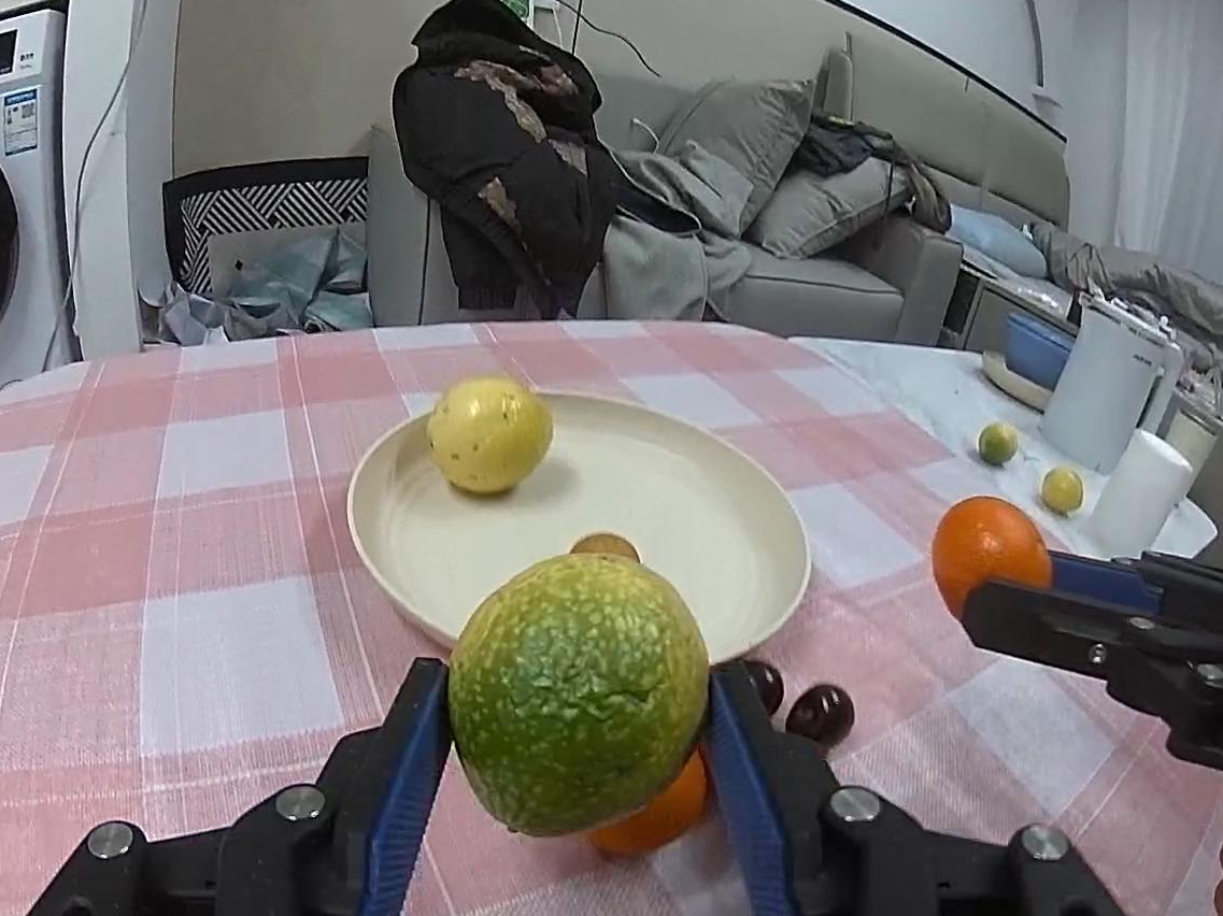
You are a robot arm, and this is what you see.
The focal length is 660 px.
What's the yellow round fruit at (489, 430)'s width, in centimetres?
5.4
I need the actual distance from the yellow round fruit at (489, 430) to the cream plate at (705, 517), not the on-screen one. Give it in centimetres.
11.4
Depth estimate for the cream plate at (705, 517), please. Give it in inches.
12.7
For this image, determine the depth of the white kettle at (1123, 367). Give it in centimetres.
66.4
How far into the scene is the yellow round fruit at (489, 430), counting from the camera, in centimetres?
28.6
